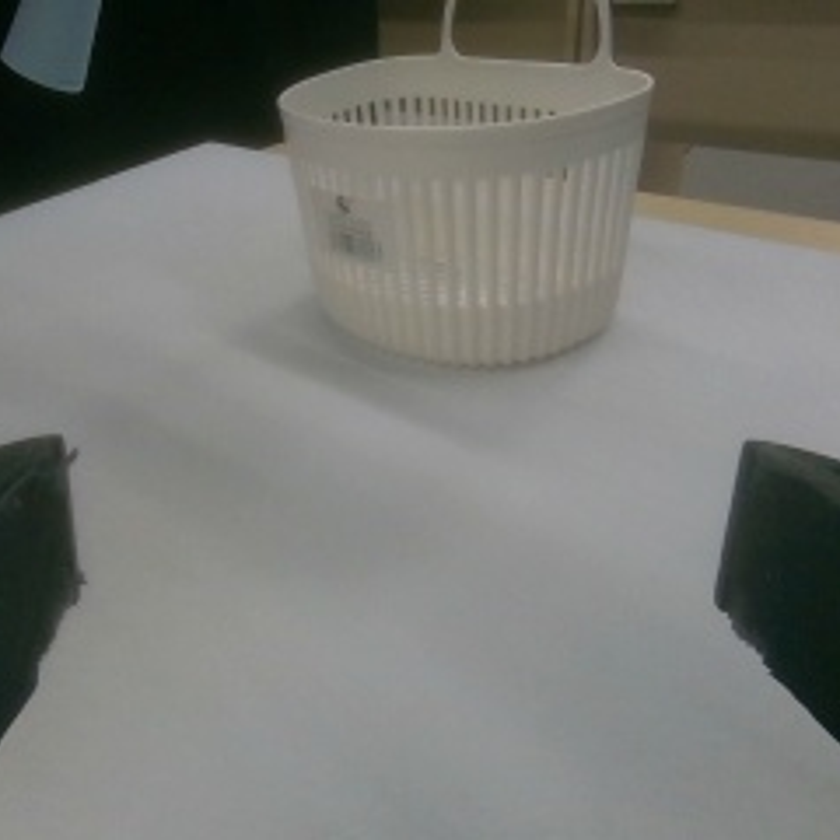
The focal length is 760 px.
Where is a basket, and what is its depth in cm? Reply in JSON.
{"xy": [470, 208], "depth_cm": 28.4}
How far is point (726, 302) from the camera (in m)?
0.351
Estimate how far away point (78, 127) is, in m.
0.765
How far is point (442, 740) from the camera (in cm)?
18.8
